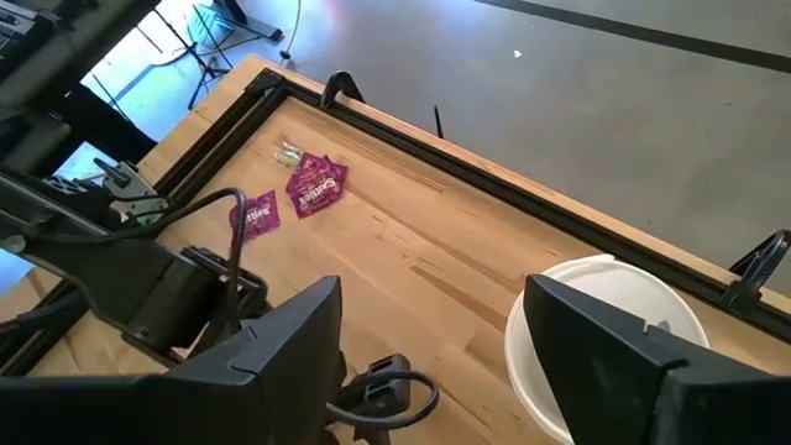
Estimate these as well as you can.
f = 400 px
- sideways alignment to the white bucket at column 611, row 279: right 16.5 centimeters
